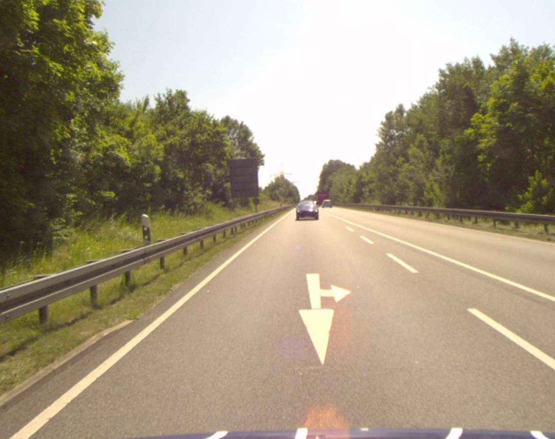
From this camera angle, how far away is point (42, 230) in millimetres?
12326

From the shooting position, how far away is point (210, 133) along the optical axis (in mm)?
32562

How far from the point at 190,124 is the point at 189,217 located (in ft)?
30.1

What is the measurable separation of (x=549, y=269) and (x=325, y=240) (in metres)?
9.19

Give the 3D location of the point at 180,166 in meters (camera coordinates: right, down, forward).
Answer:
(-5.71, -3.19, 27.81)

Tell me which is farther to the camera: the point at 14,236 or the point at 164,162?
the point at 164,162

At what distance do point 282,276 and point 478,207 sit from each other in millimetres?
22754

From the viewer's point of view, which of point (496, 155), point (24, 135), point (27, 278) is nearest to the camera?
point (27, 278)

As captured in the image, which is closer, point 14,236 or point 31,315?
point 31,315

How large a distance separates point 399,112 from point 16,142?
53123mm

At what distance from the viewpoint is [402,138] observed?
54698 millimetres

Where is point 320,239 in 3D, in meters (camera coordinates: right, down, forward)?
(1.82, 0.78, 18.60)

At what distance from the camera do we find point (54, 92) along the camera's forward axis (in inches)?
500

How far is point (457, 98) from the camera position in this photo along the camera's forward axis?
33.9 metres

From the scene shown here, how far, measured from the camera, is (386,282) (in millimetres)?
8908

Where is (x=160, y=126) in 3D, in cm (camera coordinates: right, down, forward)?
(-675, -543, 2690)

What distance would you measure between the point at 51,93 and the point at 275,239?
30.6ft

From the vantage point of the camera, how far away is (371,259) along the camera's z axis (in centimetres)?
1202

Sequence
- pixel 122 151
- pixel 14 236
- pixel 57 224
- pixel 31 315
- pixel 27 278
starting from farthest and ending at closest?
pixel 122 151, pixel 57 224, pixel 14 236, pixel 27 278, pixel 31 315

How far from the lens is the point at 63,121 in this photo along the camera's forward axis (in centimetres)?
1342

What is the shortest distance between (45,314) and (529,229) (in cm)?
1839

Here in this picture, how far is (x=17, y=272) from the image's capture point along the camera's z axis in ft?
33.5

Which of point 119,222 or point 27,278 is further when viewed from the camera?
point 119,222
